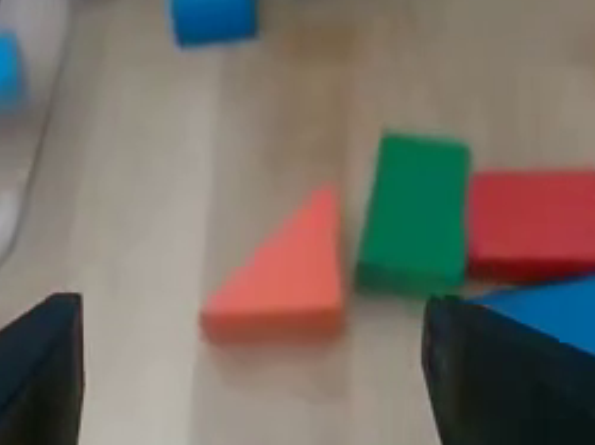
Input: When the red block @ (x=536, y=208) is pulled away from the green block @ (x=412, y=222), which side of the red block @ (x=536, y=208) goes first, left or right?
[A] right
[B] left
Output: [A]
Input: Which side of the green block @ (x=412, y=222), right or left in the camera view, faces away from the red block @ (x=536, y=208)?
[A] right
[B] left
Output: [B]
